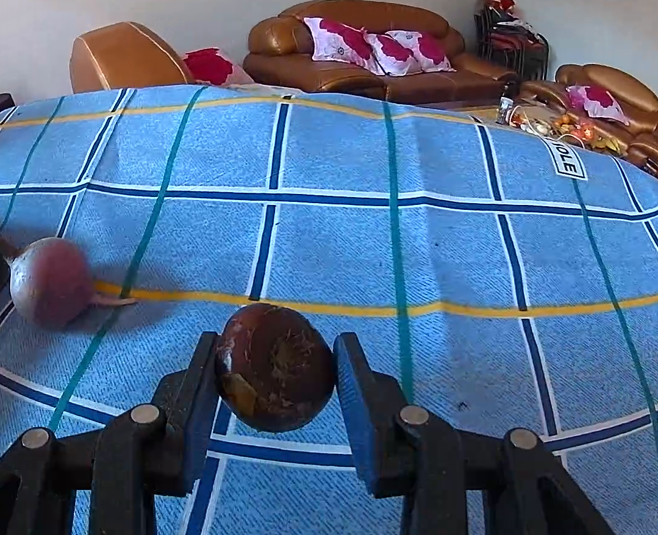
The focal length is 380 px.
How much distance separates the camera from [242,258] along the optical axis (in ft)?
0.701

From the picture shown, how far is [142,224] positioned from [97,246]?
0.110 feet

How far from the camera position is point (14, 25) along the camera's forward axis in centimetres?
124.2

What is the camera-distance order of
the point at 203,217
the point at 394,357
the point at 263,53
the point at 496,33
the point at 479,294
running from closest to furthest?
the point at 394,357
the point at 479,294
the point at 203,217
the point at 263,53
the point at 496,33

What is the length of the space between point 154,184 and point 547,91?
3180 mm

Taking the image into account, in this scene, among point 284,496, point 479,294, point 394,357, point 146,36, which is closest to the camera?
point 284,496

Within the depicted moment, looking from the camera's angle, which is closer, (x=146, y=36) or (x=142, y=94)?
(x=142, y=94)

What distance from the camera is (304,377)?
0.107 m

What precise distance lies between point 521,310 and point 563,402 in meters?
0.060

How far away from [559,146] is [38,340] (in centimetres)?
39.8

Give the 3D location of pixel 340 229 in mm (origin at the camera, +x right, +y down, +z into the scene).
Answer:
(7, -23, 228)

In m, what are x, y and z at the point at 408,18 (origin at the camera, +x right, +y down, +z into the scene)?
(0.727, -1.995, 2.524)

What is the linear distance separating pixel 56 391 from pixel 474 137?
1.029ft

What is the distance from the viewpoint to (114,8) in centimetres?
158.5

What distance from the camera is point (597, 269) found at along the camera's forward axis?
0.691ft

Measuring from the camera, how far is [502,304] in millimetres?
198

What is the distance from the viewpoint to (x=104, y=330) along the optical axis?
0.562ft

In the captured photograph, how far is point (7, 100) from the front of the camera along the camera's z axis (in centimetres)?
120.3

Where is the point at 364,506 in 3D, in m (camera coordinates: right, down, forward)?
(0.017, 0.091, 0.122)

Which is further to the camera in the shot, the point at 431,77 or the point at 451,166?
the point at 431,77

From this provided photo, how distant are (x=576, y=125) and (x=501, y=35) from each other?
2.113 meters

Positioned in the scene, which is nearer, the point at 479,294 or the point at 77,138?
the point at 479,294

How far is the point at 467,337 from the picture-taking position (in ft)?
0.594
